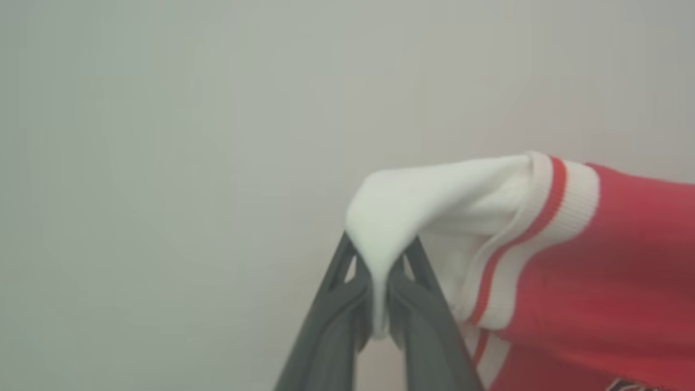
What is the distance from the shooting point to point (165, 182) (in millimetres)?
198

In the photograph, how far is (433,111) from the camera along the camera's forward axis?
0.594ft

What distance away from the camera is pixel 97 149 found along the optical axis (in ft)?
0.65

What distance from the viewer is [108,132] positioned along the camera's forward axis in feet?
0.64

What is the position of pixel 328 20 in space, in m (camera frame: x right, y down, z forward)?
(-0.008, -0.076, 0.175)

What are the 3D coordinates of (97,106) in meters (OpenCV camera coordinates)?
(-0.113, -0.041, 0.192)

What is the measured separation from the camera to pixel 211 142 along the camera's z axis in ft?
0.63

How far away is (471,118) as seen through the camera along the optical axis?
180mm

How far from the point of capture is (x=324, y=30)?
0.579 feet

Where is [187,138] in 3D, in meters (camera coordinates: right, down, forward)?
(-0.073, -0.026, 0.192)

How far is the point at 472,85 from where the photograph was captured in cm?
17.7

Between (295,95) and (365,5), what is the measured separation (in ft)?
0.16

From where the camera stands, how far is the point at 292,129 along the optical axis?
0.619 feet
